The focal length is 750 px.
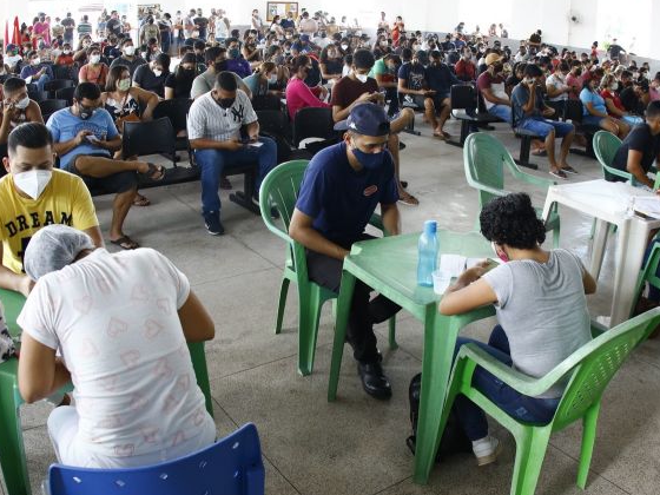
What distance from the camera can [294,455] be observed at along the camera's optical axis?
3.20m

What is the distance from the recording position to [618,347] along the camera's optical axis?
2.57 meters

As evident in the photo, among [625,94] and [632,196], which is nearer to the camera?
[632,196]

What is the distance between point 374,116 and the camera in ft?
11.2

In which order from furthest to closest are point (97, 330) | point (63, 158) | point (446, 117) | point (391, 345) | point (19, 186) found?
point (446, 117)
point (63, 158)
point (391, 345)
point (19, 186)
point (97, 330)

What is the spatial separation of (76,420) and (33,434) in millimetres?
1148

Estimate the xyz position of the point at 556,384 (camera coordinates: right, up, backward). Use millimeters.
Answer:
(816, -494, -2707)

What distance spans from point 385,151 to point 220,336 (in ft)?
4.68

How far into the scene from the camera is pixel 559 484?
3.08 metres

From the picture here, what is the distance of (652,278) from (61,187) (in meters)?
3.18

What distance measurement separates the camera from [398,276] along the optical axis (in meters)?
3.14

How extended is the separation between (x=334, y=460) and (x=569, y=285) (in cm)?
124

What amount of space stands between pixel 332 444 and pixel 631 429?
1398 mm

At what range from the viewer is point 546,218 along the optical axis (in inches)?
189

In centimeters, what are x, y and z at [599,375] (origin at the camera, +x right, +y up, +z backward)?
(95, -45, -266)

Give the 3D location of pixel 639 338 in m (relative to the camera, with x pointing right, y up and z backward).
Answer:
(1.09, -0.32, -2.64)

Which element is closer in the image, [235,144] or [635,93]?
[235,144]

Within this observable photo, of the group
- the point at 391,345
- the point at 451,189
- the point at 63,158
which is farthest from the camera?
the point at 451,189

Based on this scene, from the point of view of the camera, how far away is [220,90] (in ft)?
19.7

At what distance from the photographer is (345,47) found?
16489mm

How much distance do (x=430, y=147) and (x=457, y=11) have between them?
17787 millimetres

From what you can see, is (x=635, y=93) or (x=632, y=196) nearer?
(x=632, y=196)

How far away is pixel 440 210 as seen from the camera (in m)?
6.66
